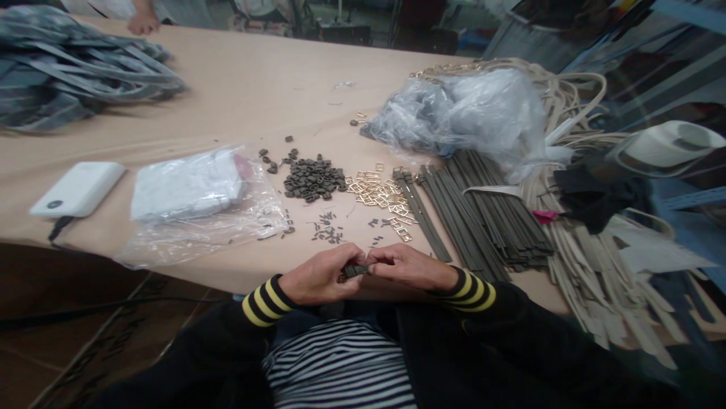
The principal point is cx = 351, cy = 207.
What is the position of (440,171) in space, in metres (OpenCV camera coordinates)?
(0.198, -0.106, 0.400)

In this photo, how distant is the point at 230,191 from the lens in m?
0.318

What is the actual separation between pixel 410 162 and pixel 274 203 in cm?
32.5

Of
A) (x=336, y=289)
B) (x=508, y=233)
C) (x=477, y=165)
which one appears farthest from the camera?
(x=477, y=165)

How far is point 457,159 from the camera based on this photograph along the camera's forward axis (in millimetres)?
419

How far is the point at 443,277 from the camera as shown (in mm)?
196

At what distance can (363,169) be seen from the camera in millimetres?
409

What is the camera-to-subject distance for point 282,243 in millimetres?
310

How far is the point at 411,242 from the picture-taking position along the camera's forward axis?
1.054 feet

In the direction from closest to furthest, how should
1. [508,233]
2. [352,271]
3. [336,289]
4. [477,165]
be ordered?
[336,289]
[352,271]
[508,233]
[477,165]

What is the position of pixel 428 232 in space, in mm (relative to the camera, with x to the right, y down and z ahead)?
(142, 62, 334)

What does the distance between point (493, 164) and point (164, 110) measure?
85.6 centimetres

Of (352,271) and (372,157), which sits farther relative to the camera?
(372,157)

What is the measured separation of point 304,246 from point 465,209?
12.41 inches

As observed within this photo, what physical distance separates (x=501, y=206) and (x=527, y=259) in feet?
0.402

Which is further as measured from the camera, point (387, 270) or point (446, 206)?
point (446, 206)

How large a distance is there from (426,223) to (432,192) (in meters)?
0.097

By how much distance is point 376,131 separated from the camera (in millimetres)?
404

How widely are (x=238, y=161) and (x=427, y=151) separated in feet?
1.406

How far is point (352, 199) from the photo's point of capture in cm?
36.3

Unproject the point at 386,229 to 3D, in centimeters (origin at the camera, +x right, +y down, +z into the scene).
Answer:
(6.5, 5.5, 33.2)

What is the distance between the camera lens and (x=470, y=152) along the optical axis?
410 mm

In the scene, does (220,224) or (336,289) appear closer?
(336,289)
